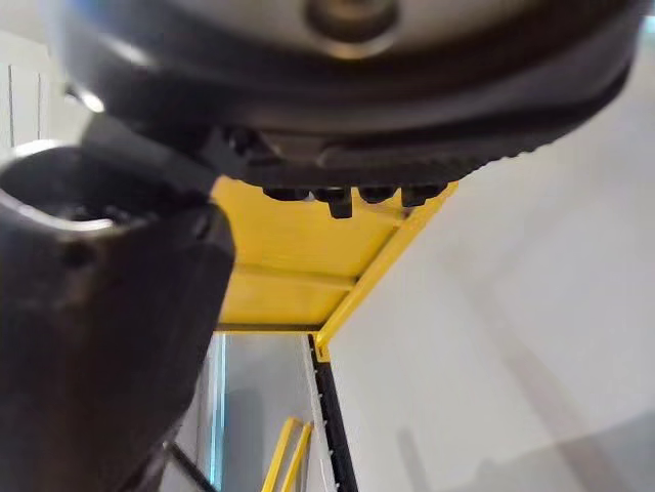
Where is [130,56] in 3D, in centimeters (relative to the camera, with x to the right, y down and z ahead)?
(-2.5, -2.4, 3.7)

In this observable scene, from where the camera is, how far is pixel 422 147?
0.165 ft

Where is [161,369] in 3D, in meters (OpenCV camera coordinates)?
(-0.030, 0.020, 0.055)

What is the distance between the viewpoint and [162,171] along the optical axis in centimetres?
4.9

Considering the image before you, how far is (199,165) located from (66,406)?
40 millimetres

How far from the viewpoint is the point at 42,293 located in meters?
0.04

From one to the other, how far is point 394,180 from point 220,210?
33 millimetres

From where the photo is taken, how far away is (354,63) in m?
0.04

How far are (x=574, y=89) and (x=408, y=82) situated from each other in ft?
0.08

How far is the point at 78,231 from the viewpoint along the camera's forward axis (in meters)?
0.04

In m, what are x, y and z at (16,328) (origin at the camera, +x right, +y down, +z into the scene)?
(-0.042, 0.010, 0.041)

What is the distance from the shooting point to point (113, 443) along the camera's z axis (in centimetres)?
5.1

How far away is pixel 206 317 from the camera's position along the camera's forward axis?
6.0cm

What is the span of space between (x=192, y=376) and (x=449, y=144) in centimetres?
6.4

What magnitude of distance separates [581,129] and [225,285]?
26.01 inches

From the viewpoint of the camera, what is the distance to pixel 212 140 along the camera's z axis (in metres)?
0.05

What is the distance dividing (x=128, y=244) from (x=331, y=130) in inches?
1.34

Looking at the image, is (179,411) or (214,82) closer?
(214,82)

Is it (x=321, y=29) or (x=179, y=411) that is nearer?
(x=321, y=29)

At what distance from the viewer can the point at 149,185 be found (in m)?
0.05
